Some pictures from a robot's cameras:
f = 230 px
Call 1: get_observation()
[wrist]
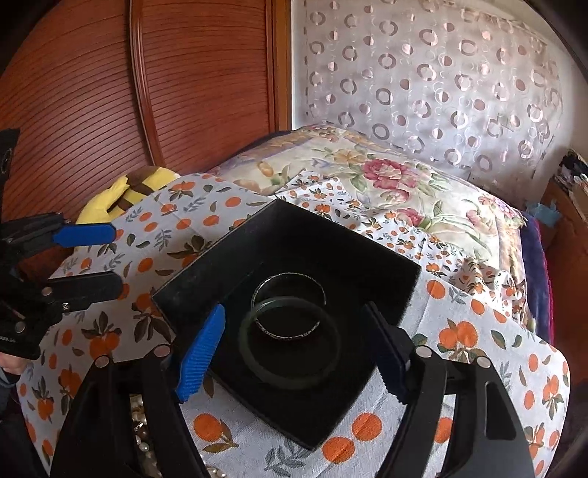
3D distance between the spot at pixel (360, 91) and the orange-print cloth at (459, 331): 199.7 centimetres.
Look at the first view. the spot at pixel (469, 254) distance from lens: 56.4 centimetres.
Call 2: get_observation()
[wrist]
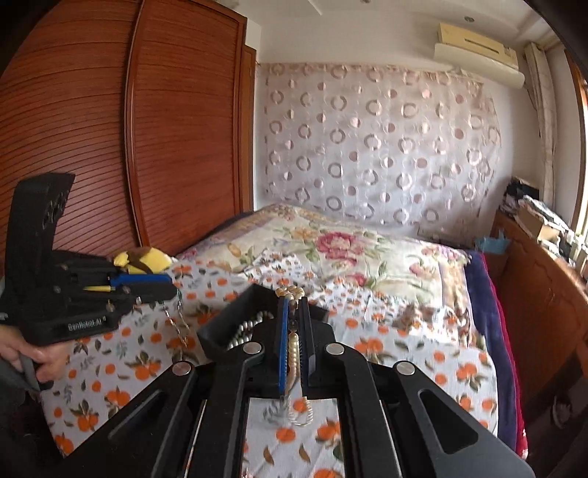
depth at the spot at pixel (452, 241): 170.0 centimetres.
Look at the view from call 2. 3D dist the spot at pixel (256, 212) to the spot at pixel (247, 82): 145.9 centimetres.
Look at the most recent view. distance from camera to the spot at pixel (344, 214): 214.3 centimetres.
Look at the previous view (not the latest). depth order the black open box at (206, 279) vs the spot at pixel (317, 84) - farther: The spot at pixel (317, 84).
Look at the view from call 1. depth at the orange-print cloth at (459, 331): 14.9 centimetres.
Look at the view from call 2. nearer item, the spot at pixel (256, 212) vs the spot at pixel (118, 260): The spot at pixel (118, 260).
